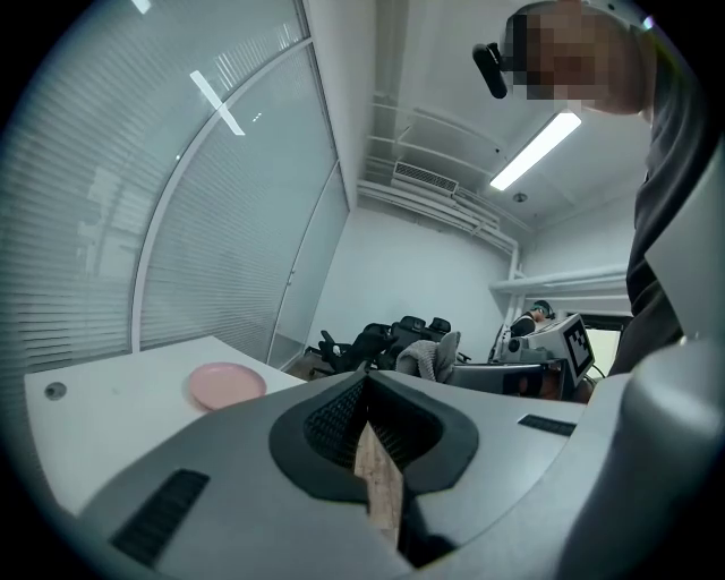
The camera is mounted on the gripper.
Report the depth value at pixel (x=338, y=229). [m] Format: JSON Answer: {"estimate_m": 2.23}
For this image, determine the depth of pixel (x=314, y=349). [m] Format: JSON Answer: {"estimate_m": 2.42}
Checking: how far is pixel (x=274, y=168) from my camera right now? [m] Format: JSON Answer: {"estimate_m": 0.74}
